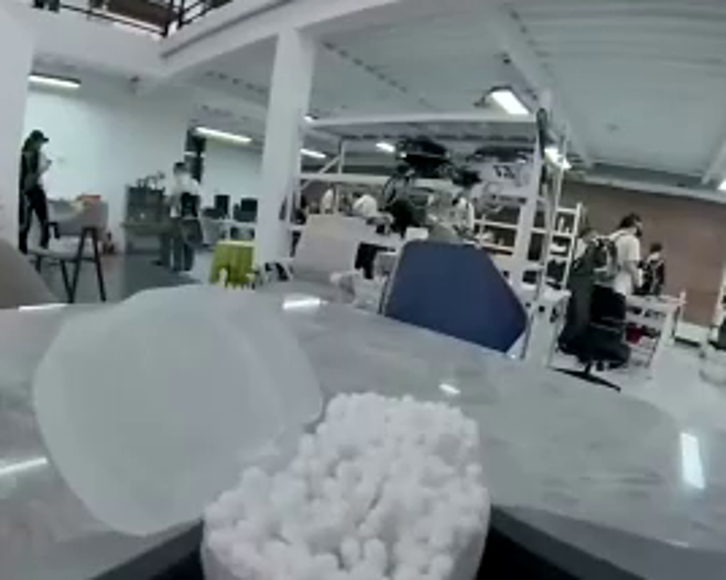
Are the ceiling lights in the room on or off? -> The ceiling lights are on.
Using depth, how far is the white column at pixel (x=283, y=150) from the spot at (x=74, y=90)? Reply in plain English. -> It's about 3.35m.
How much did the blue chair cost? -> The photo can't tell us that.
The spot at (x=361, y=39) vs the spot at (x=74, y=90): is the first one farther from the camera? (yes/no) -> No
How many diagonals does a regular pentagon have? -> A regular pentagon has five diagonals.
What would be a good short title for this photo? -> Tabletop view of a busy workshop
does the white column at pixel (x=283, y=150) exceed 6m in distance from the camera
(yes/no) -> No
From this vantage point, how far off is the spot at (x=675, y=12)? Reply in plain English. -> 2.08m, roughly.
